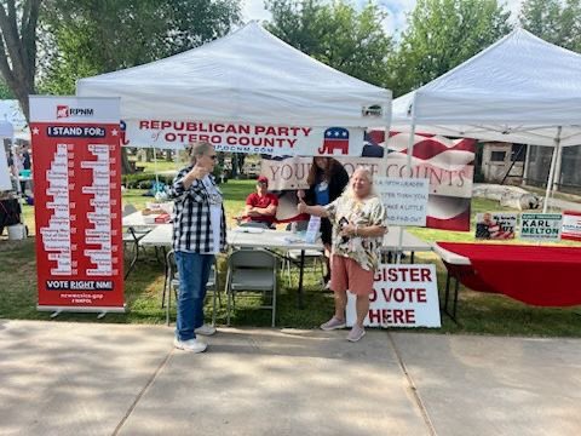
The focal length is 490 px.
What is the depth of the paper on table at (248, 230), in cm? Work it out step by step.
Endpoints: (234, 228), (264, 231)
True size ~ 34.7 cm
Size in pixels = sqrt((264 - 234)**2 + (231 - 228)**2) = 30 px
Depth = focal length * true size / size in pixels = 490 * 34.7 / 30 = 566.8 cm
